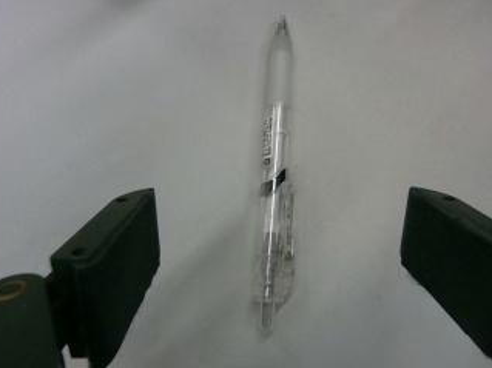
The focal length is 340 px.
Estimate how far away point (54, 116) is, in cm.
15.2
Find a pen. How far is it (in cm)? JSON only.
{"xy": [273, 277], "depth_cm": 13.0}
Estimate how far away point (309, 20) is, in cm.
18.1
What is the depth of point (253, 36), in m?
0.175
